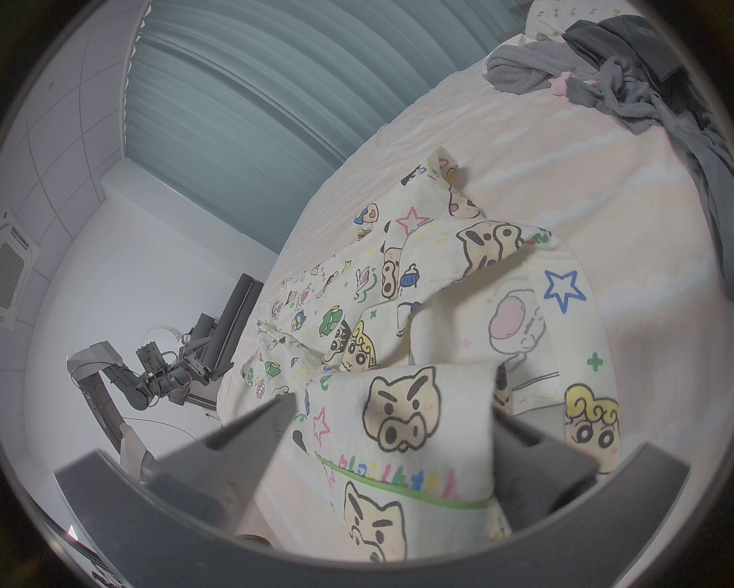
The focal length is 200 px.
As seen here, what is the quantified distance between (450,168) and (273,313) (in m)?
0.49

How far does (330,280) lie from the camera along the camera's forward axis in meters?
0.34

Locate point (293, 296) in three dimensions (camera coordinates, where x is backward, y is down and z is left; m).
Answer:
(-0.456, 0.005, 0.174)

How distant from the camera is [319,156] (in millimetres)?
1296

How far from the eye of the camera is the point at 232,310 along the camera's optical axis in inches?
77.29

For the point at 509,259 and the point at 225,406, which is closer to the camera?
the point at 509,259

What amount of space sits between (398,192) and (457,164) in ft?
0.28

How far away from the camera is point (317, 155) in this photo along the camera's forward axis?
129.2 cm

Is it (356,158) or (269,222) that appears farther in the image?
(269,222)

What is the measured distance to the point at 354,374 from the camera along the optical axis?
123mm

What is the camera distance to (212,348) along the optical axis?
5.617 ft

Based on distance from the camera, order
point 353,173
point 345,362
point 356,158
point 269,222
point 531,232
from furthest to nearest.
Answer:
point 269,222 → point 356,158 → point 353,173 → point 345,362 → point 531,232

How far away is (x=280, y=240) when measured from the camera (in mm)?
2260

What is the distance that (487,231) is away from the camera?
0.10 metres

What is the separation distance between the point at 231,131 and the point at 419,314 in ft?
6.45

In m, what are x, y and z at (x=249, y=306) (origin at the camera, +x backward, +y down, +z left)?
(-2.078, 0.140, 1.350)

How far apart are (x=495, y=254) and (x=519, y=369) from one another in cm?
6.5

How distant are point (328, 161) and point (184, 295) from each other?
2.09 metres

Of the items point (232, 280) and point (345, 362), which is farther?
point (232, 280)

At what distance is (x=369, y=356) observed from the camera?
152 mm

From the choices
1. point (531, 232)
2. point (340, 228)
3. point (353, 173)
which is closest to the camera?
point (531, 232)

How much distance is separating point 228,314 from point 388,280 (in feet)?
7.74

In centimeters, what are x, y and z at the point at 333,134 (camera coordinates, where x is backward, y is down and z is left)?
(-113.6, -111.2, 22.9)
